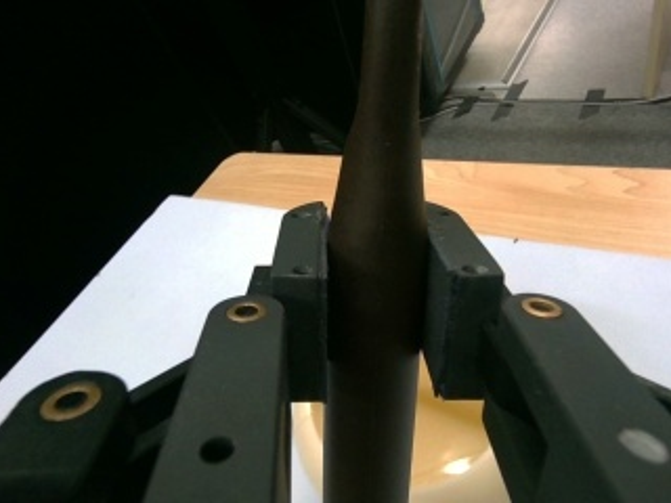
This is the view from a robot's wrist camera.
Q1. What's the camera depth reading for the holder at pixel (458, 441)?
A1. Approximately 24.3 centimetres.

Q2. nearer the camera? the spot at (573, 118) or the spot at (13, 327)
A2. The spot at (13, 327).

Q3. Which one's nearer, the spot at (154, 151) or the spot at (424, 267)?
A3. The spot at (424, 267).

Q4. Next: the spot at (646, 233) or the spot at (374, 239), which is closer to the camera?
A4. The spot at (374, 239).

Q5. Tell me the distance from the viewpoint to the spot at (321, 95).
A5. Approximately 135.6 centimetres.

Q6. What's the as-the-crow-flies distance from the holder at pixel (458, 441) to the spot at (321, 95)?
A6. Approximately 125.3 centimetres.

